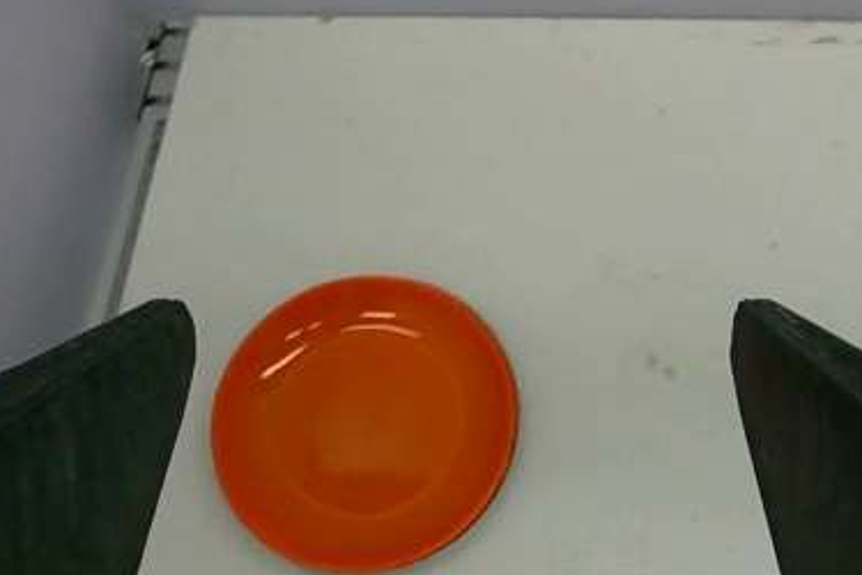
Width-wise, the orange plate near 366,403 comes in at 15 cm.
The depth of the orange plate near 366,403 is 46 cm.
